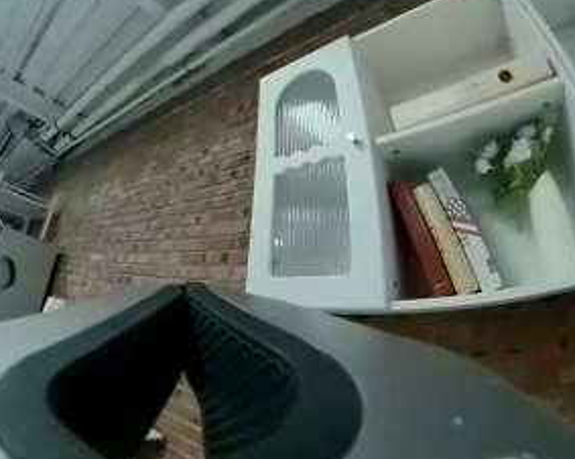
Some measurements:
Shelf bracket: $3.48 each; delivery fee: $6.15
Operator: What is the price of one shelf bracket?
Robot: One shelf bracket costs $3.48.
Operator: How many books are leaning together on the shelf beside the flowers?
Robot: Three books
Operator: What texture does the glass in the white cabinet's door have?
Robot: The glass has a ribbed texture with vertical lines.
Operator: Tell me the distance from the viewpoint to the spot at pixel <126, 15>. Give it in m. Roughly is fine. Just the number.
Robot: 1.5
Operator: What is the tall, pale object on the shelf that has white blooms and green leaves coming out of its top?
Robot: It is a white vase holding flowers.
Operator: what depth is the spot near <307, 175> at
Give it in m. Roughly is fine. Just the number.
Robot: 0.7
